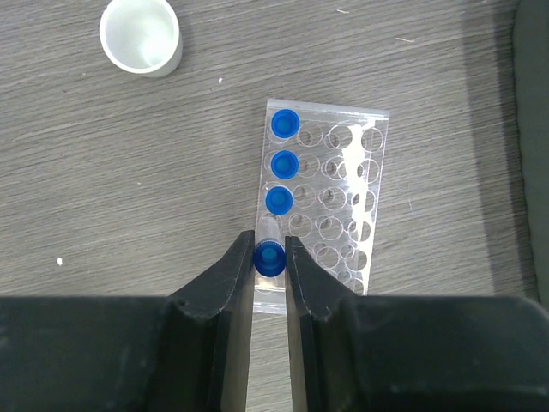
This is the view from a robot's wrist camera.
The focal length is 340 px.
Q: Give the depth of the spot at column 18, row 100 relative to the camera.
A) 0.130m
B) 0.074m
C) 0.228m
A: C
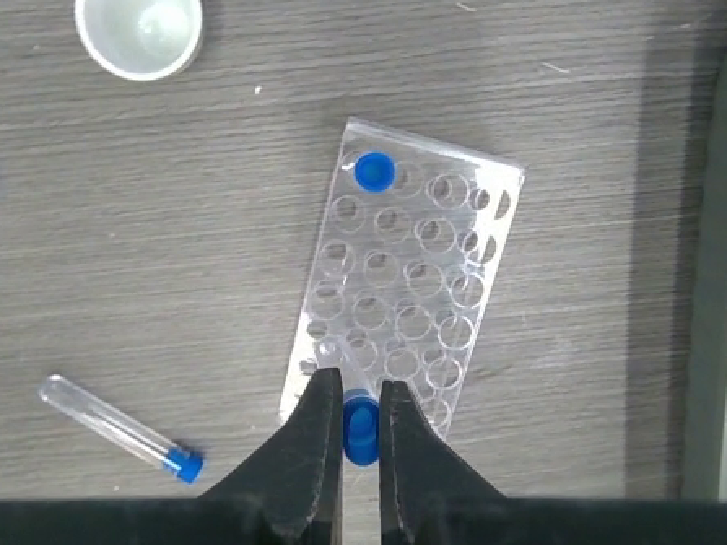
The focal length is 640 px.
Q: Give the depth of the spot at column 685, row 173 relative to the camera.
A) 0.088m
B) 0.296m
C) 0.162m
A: B
